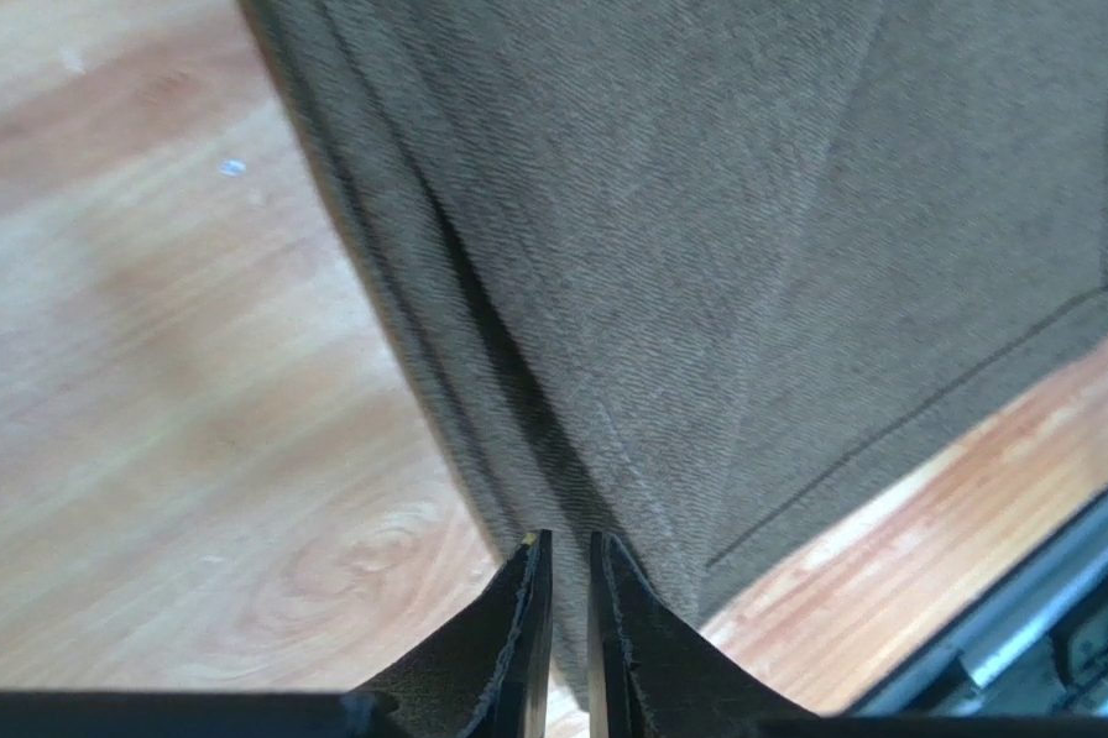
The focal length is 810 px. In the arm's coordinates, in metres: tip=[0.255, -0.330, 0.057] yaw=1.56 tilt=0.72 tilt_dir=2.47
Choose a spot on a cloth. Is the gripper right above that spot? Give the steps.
Cloth: at (730, 224)
Going straight down, the gripper lands at: (475, 476)
Offset right in the image ≈ 0.068 m
Offset up in the image ≈ 0.056 m
Image right, in the arm's axes = (cos(yaw), sin(yaw)) = (cos(1.56), sin(1.56)) = (0.011, 1.000)
Image up, in the arm's axes = (-sin(yaw), cos(yaw)) = (-1.000, 0.011)
Move = offset right × image right + offset up × image up = 0.068 × (0.011, 1.000) + 0.056 × (-1.000, 0.011) = (-0.055, 0.069) m
Goal = tip + move = (0.255, -0.330) + (-0.055, 0.069) = (0.200, -0.261) m
Length of the move = √((-0.055)² + 0.069²) = 0.088 m
Lined up (within 0.02 m)? 0.088 ≥ 0.02, so no
